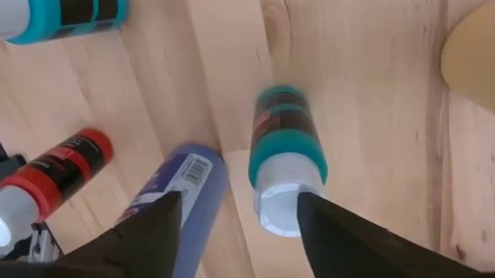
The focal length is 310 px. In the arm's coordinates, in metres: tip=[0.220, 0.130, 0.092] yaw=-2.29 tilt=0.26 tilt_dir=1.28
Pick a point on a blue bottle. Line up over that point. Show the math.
Blue bottle: at (192, 173)
Going straight down, the gripper lands at: (252, 186)
Offset right in the image ~ -0.042 m
Offset up in the image ~ -0.030 m, after correcting for the viewing angle (in raw pixels, the point is above the landing spot)
Image right, in the arm's axes = (cos(yaw), sin(yaw)) = (cos(-2.29), sin(-2.29)) = (-0.659, -0.752)
Image up, in the arm's axes = (-sin(yaw), cos(yaw)) = (0.752, -0.659)
Move = offset right * image right + offset up * image up = -0.042 * (-0.659, -0.752) + (-0.030) * (0.752, -0.659) = (0.005, 0.051) m
Target = tip + move = (0.220, 0.130) + (0.005, 0.051) = (0.225, 0.181) m
Distance to move = sqrt(0.005**2 + 0.051**2) = 0.051 m
Lined up already (within 0.02 m)? 0.051 >= 0.02, so no
